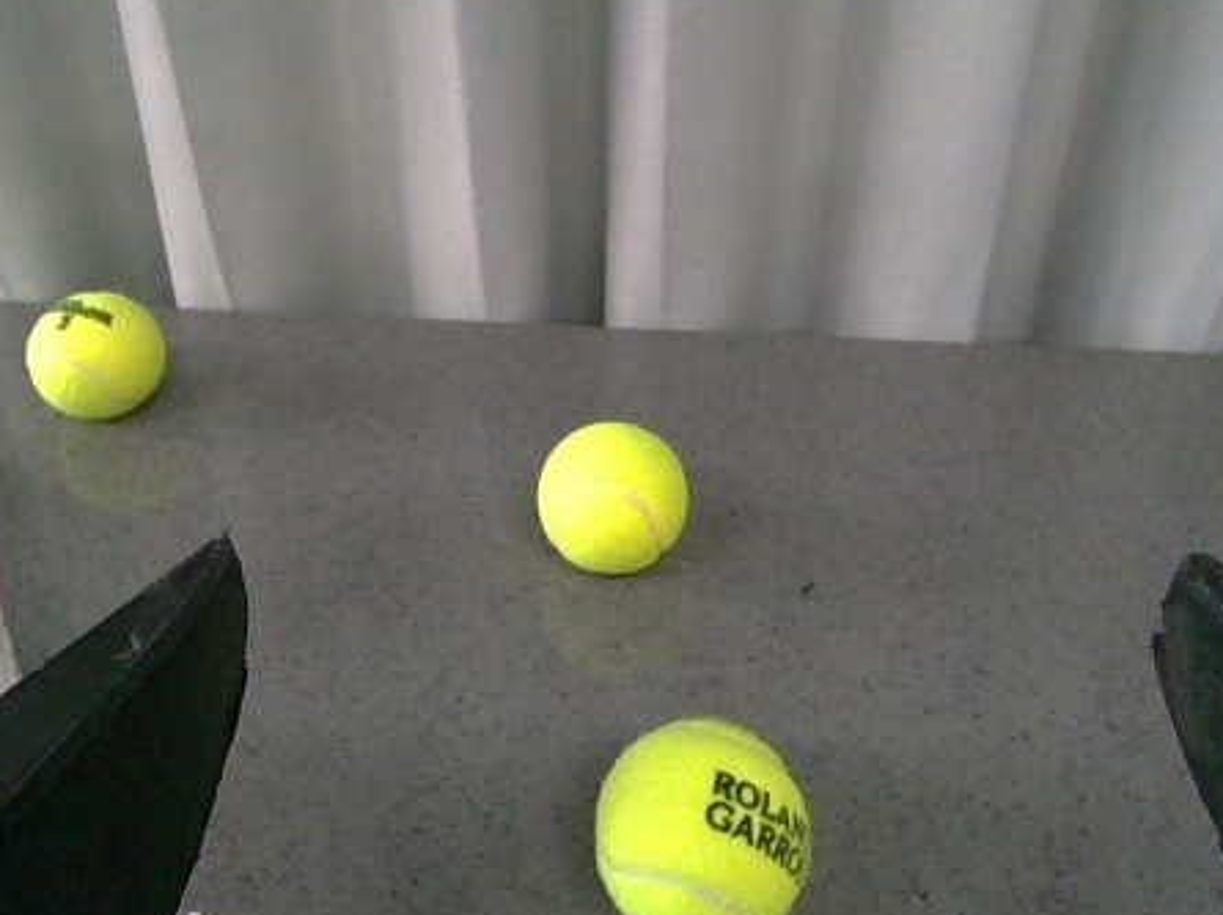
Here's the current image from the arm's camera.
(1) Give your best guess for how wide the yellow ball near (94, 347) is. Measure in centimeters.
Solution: Approx. 7 centimeters
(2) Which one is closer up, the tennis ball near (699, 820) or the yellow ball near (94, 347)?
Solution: The tennis ball
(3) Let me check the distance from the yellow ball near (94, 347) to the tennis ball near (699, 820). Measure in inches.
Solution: Approx. 16 inches
